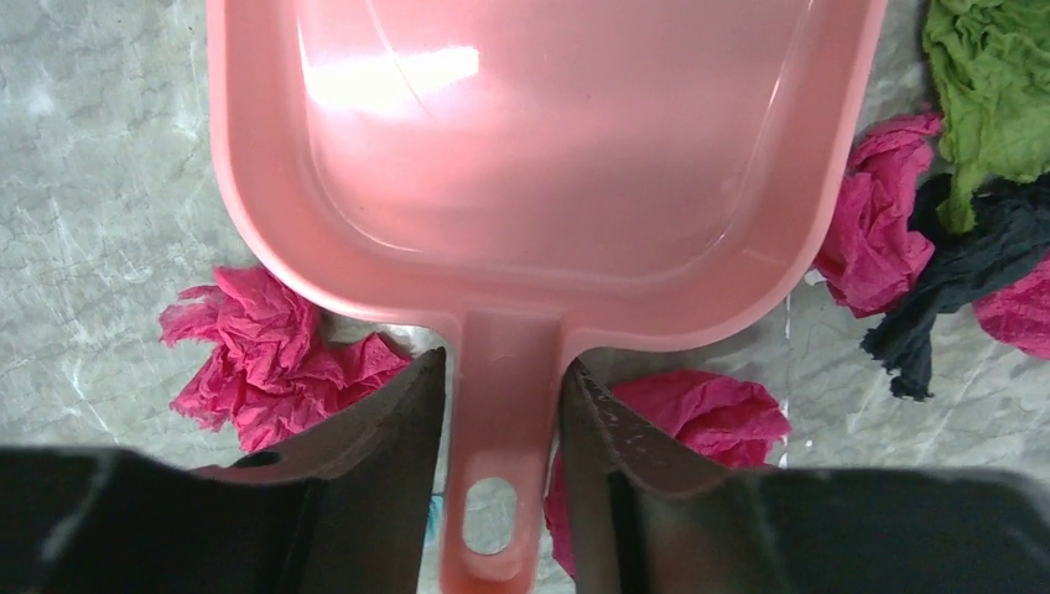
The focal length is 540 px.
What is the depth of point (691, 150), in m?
0.138
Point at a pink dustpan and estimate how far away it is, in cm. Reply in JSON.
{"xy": [530, 176], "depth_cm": 14.2}
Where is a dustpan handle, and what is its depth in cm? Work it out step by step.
Pixel: (508, 374)
Edge pixels: (449, 450), (548, 459)
Size in the image = √((548 − 449)² + (459 − 450)²) = 99 px
Actual size ≈ 2.5 cm
Depth = focal length × actual size ÷ size in the image = 540 × 2.5 ÷ 99 = 13.6 cm
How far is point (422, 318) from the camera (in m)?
0.126
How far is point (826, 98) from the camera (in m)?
0.121
